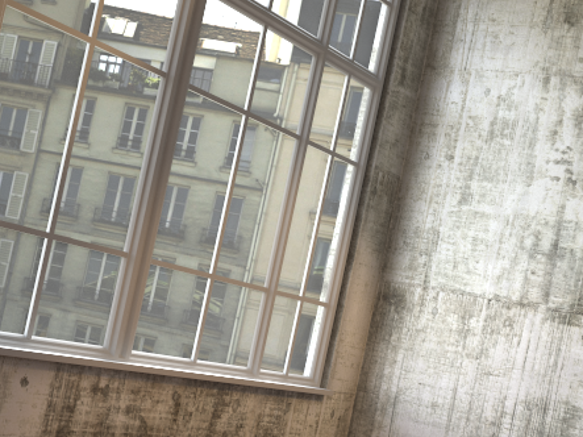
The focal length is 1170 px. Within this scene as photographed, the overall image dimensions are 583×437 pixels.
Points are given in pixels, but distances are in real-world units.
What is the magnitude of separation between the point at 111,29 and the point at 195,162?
3.31ft

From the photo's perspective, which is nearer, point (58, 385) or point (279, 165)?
point (58, 385)

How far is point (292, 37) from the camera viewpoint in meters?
7.69

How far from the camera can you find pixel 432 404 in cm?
835

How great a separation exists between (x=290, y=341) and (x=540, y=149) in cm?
224

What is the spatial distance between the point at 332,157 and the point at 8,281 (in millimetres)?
2865

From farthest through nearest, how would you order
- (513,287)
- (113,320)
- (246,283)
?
(513,287), (246,283), (113,320)

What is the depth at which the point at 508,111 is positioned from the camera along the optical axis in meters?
8.47

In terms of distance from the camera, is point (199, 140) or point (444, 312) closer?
point (199, 140)

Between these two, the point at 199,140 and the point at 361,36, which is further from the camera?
the point at 361,36

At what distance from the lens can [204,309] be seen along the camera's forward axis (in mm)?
7286

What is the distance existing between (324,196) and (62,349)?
2.51 meters

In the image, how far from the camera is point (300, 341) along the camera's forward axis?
8188mm

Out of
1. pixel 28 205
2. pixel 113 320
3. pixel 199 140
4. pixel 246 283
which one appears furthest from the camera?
pixel 246 283

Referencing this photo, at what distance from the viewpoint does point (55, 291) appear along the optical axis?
20.7ft

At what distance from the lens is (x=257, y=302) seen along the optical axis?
25.4 feet

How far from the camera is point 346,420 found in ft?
28.4

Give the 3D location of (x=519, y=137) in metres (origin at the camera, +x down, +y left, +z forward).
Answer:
(-0.59, -1.64, 8.38)

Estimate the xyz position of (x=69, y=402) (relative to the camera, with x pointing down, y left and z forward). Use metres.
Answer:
(0.99, 1.19, 6.36)

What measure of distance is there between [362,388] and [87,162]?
127 inches

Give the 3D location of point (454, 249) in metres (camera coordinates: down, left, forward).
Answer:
(0.22, -1.19, 8.50)

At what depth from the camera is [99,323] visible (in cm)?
658

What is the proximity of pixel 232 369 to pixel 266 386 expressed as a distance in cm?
26
